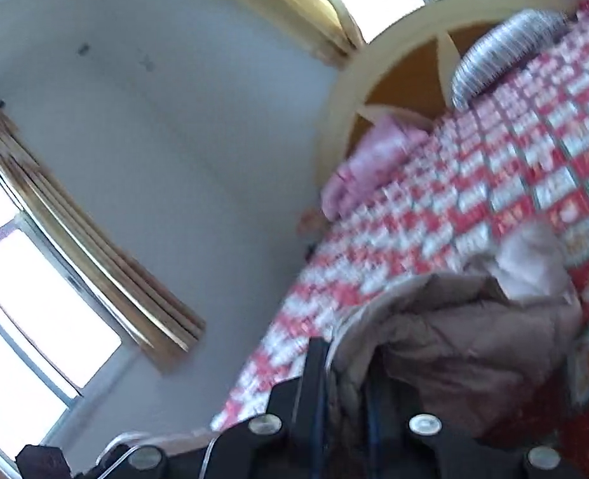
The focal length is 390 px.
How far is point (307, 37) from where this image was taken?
1965 millimetres

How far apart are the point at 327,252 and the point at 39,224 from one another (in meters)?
1.504

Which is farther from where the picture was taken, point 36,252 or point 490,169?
point 36,252

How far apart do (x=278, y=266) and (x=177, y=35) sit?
5.746ft

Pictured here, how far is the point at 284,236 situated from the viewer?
2.761 meters

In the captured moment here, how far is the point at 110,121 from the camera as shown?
2.445 metres

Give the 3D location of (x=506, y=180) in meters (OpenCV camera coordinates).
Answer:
(0.439, -0.128, 0.725)

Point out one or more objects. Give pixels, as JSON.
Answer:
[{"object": "coat", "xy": [450, 326]}]

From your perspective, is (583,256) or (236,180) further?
(236,180)

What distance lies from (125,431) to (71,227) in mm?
1049

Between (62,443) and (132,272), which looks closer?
(62,443)

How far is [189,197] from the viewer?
256.3 centimetres

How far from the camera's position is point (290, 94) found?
2.241 meters

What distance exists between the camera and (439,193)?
1006 millimetres

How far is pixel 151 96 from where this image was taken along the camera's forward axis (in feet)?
8.544

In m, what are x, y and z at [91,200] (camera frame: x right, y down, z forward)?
(-1.207, -0.234, 2.086)

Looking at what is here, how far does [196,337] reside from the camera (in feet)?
6.406

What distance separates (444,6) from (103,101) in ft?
7.578
